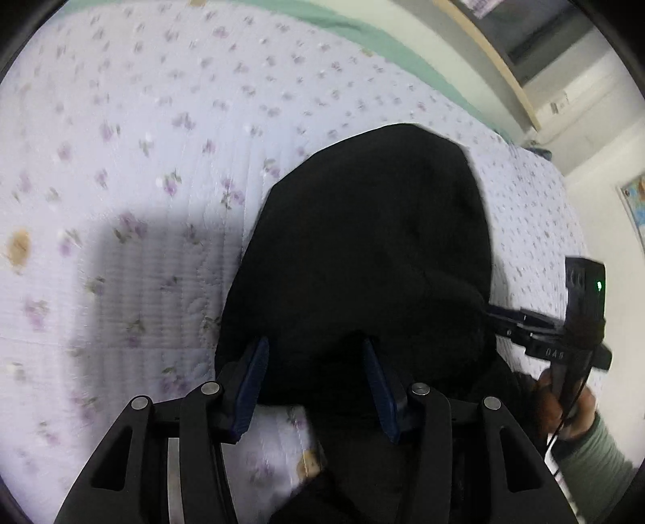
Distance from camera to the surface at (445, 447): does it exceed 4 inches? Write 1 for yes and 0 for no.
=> 0
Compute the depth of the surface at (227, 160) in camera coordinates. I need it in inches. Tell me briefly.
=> 5.3 inches or so.
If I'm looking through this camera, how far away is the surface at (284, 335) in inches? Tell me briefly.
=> That's 4.6 inches.
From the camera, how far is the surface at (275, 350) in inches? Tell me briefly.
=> Its depth is about 4.5 inches.
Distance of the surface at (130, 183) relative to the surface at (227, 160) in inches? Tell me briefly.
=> That's roughly 2.4 inches.
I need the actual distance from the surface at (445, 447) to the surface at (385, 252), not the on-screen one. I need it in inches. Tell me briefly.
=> Close to 4.2 inches.
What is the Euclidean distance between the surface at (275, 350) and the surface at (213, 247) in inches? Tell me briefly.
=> About 2.4 inches apart.
